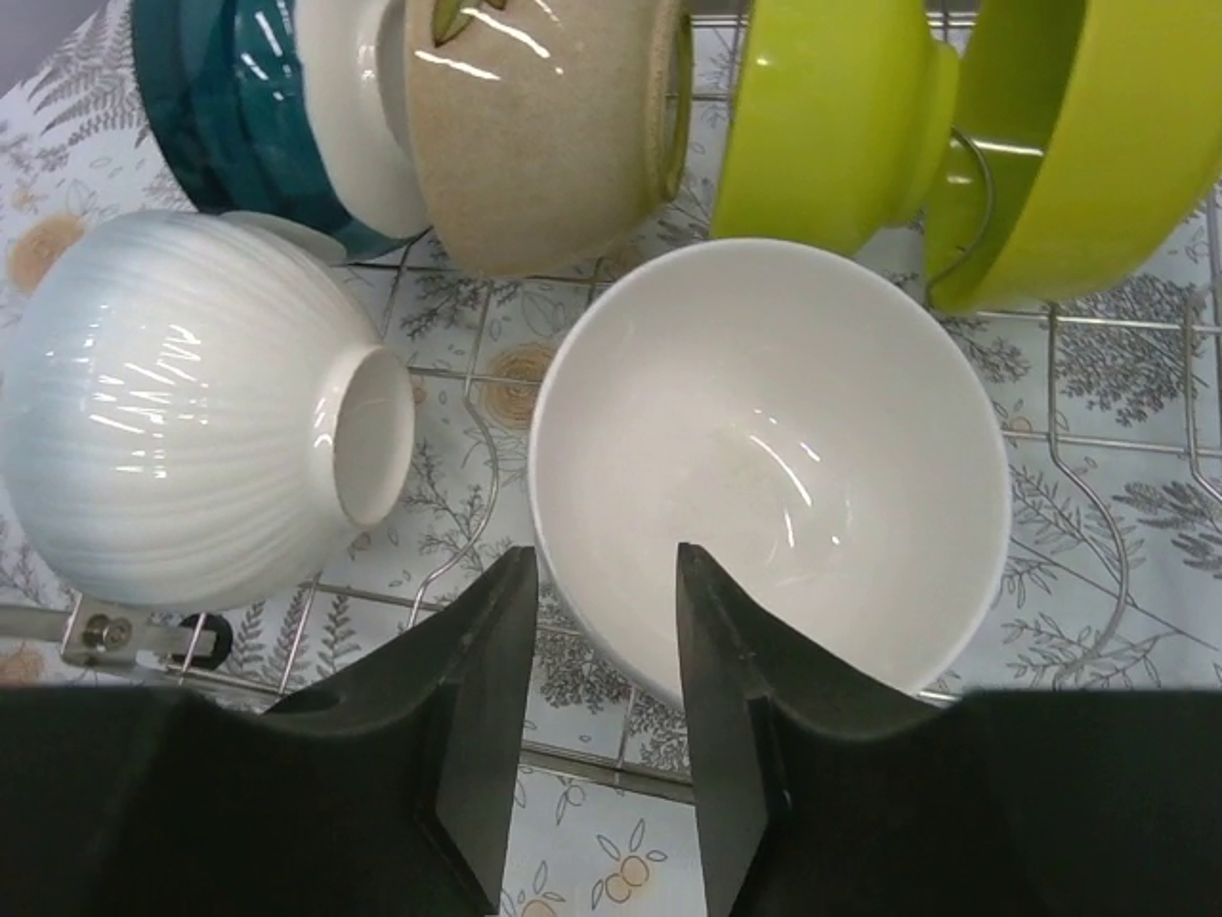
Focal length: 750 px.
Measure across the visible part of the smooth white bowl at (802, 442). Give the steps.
True span ≈ 11.1 cm
Edges: (530, 485), (1004, 454)
Span in the image = √((1004 - 530)² + (485 - 454)²) = 475 px
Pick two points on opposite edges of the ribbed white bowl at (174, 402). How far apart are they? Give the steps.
True span ≈ 10.6 cm
Edges: (207, 214), (207, 608)
Span in the image = 608 - 214 = 394 px
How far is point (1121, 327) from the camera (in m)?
0.277
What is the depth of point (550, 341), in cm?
31.9
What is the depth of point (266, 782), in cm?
4.4
